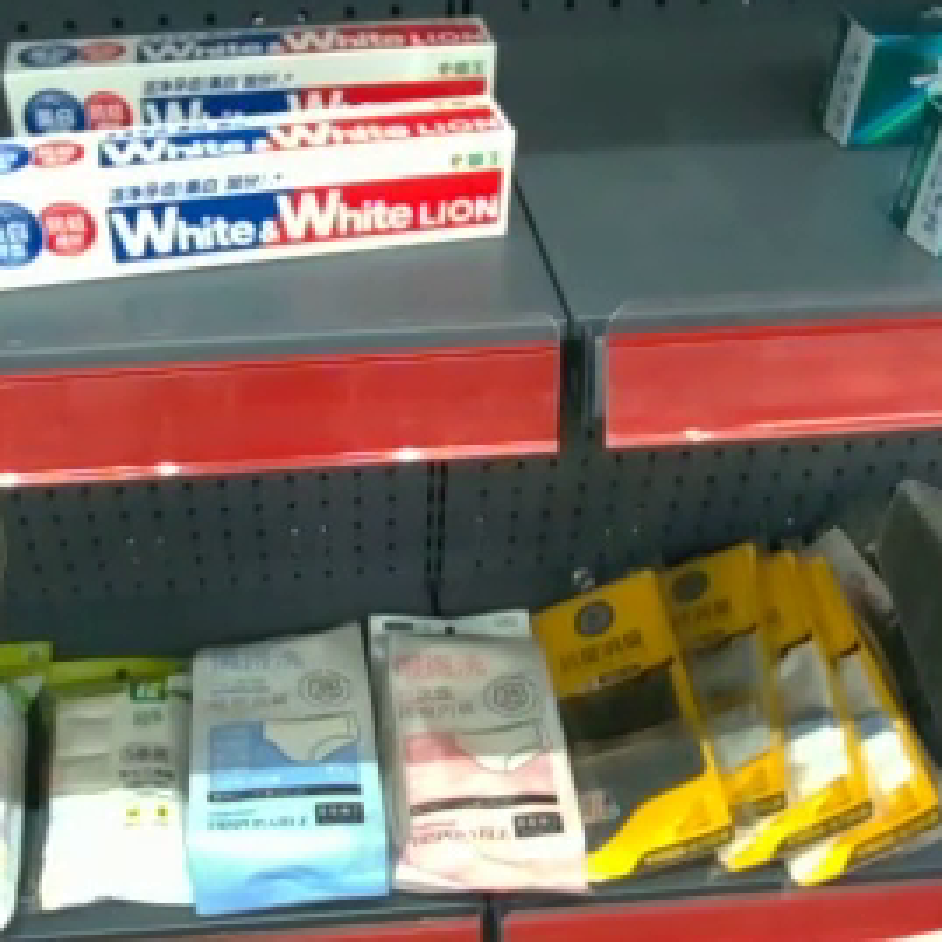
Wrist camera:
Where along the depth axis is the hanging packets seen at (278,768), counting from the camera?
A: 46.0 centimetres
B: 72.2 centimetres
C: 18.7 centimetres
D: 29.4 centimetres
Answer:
B
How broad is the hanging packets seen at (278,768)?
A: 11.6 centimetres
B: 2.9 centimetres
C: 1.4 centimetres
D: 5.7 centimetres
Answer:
A
